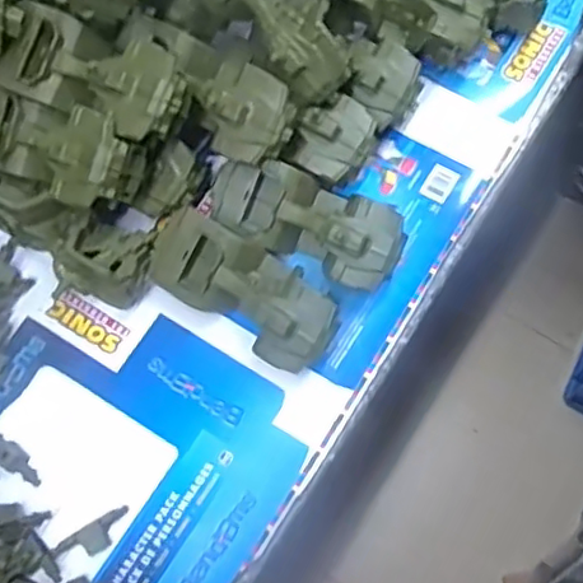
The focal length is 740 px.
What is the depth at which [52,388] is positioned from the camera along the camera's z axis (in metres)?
0.69

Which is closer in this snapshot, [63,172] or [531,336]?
[63,172]

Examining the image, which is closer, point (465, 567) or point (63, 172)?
point (63, 172)

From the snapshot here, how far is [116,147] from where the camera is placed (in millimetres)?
611

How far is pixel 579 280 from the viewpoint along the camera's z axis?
138.7cm

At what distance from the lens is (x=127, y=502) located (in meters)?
0.65

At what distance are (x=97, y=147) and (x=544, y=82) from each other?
459 millimetres

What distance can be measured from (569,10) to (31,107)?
1.842 ft

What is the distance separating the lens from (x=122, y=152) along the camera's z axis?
61.5 cm

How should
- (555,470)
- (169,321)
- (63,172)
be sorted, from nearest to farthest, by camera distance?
1. (63,172)
2. (169,321)
3. (555,470)

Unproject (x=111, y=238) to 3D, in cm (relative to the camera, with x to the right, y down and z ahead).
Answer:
(-15.7, -4.5, 66.9)

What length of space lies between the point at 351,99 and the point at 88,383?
35.6 cm

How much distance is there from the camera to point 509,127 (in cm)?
75.0

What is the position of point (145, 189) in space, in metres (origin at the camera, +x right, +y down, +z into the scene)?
(-0.131, -0.092, 0.691)

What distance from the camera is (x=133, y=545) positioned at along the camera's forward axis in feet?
2.08

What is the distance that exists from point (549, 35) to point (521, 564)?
948mm

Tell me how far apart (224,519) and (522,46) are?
0.57 metres

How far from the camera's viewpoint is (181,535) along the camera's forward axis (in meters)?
0.64

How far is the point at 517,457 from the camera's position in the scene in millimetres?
1382

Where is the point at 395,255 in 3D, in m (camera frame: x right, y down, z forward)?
(0.092, -0.032, 0.655)

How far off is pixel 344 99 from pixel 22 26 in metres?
0.28

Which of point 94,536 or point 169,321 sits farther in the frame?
point 169,321

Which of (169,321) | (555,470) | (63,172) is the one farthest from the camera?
(555,470)
